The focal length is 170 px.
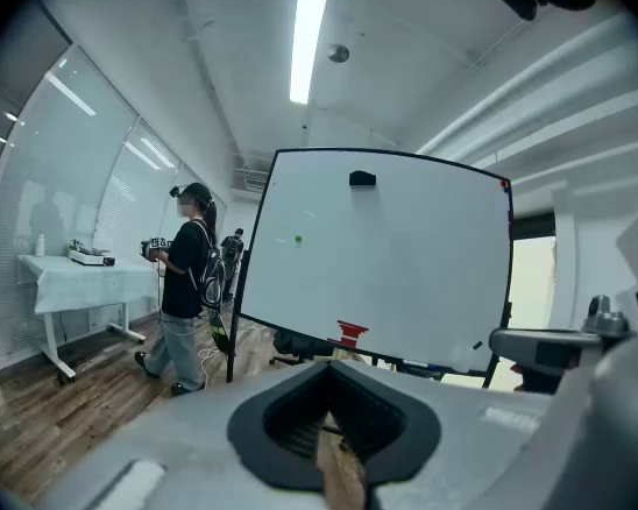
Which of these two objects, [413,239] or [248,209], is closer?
[413,239]

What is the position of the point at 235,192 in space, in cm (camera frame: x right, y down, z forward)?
(-233.3, -178.3, 460.0)

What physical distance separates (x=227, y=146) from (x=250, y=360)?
3841 mm

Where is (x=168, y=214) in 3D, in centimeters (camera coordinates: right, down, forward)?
(-223.1, -63.8, 214.1)

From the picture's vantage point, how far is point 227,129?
8.879 feet

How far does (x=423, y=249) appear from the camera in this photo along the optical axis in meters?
0.644

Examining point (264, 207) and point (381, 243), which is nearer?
point (381, 243)

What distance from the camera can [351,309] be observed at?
0.685 m

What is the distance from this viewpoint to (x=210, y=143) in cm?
253.2

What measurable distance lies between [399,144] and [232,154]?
10.793 feet

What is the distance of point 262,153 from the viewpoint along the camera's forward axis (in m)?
3.306

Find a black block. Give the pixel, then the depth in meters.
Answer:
[361,181], 0.731 meters

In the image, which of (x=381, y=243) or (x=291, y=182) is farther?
(x=291, y=182)

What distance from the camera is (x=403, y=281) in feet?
2.125

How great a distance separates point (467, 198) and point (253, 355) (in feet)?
7.975

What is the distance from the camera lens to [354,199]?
0.752 metres

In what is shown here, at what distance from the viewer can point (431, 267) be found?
0.626 m

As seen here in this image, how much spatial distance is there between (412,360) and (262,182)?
484.7cm
